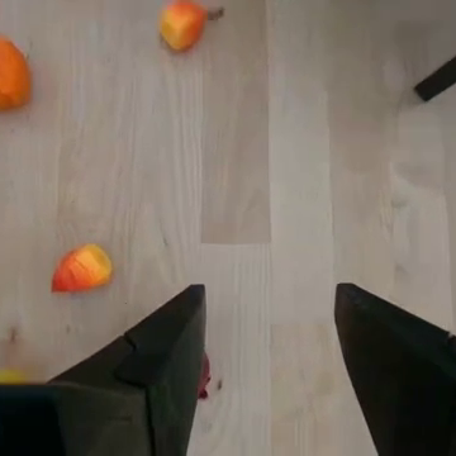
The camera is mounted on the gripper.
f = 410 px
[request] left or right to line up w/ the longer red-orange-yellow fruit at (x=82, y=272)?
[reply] left
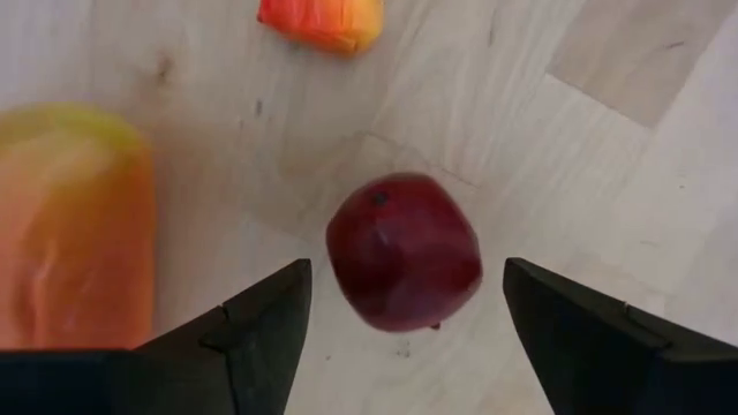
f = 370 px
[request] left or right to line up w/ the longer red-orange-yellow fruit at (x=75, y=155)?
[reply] left
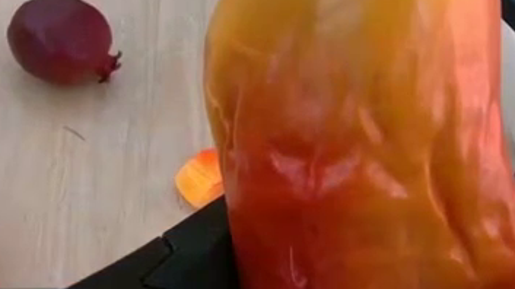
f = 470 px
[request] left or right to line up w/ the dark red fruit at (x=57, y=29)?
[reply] left
